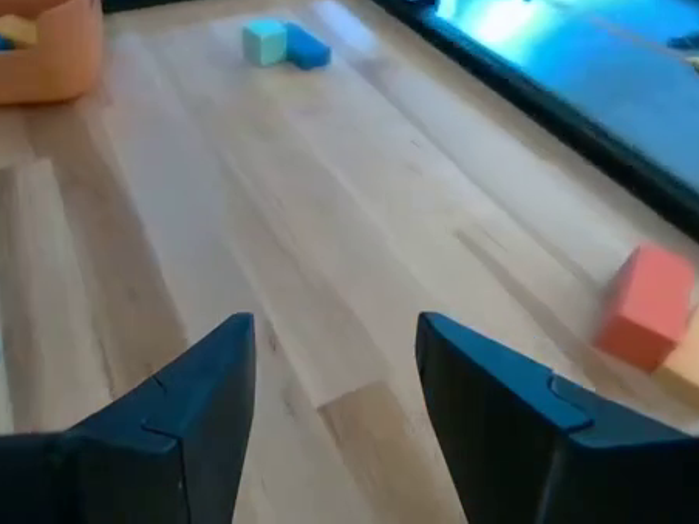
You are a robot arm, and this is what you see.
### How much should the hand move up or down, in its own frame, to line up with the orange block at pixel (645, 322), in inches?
The TCP, moving up or down in the gripper frame to center on the orange block at pixel (645, 322), needs to go 2.5 inches down.

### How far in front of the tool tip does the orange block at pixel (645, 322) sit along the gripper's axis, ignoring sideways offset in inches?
In the gripper's forward direction, the gap from the tips to the orange block at pixel (645, 322) measures 4.8 inches.

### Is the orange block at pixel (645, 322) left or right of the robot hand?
In this image, the orange block at pixel (645, 322) sits on the gripper's right.

